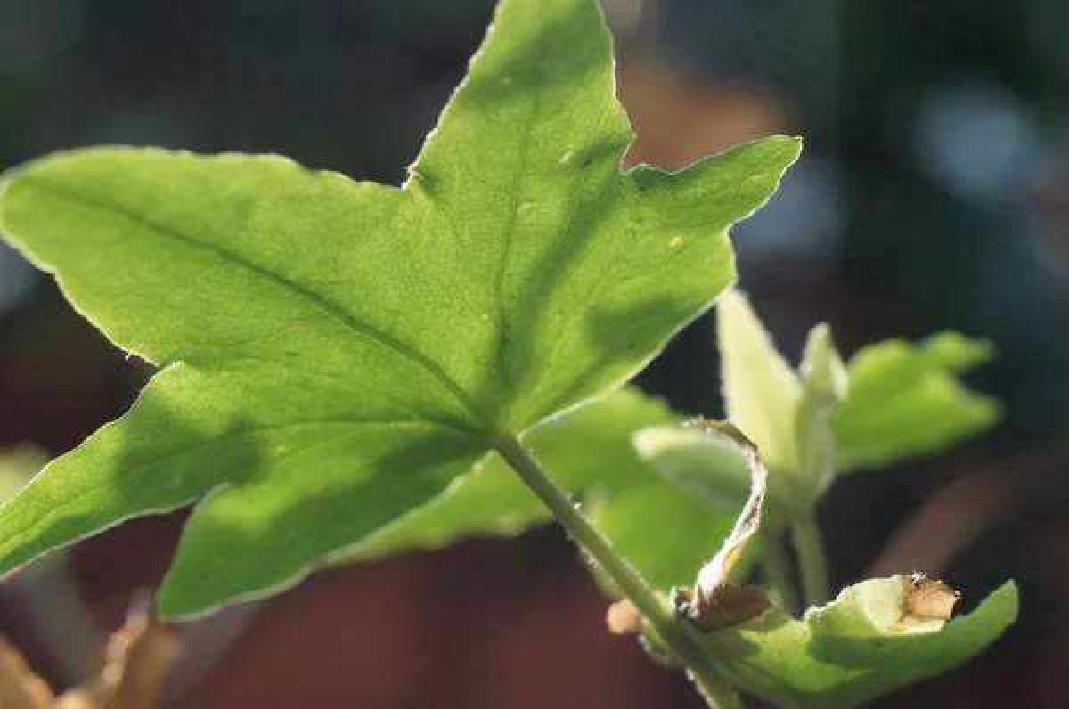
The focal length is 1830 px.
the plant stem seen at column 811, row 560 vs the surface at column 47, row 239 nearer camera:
the surface at column 47, row 239
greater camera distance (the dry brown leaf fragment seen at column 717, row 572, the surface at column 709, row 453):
the surface at column 709, row 453
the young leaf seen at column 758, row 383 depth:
6.5 inches
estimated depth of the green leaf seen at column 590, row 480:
7.5 inches
